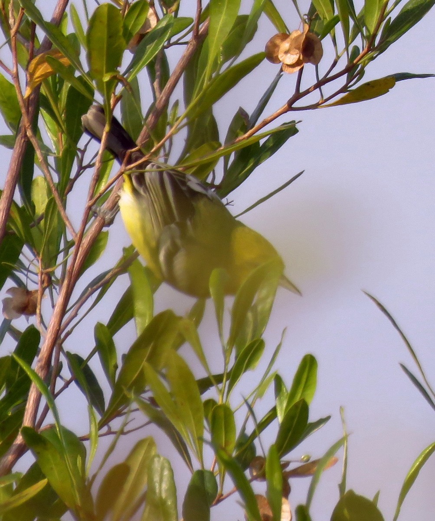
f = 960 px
the yellow leaf at (366,91) z-depth = 0.390 m
the brown branch at (172,83) z-depth = 0.431 m
the green leaf at (140,357) z-depth = 0.367 m
the green leaf at (140,357) len = 0.050 m
